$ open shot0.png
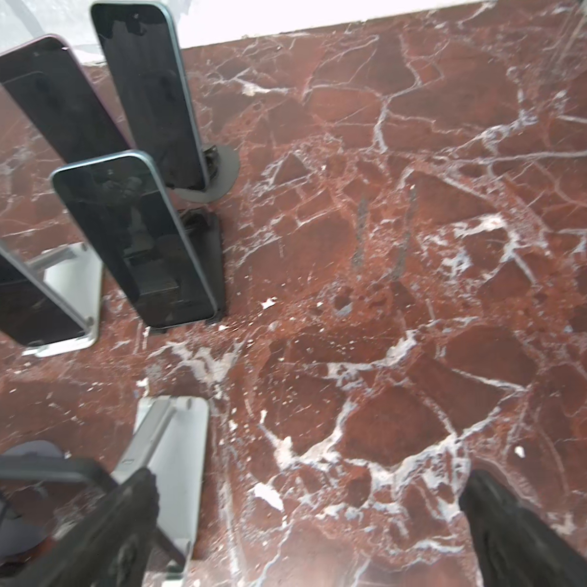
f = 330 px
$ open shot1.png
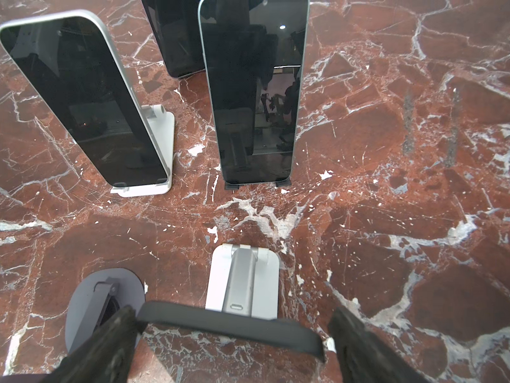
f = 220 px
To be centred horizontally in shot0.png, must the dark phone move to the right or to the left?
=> right
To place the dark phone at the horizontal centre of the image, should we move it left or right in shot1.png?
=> right
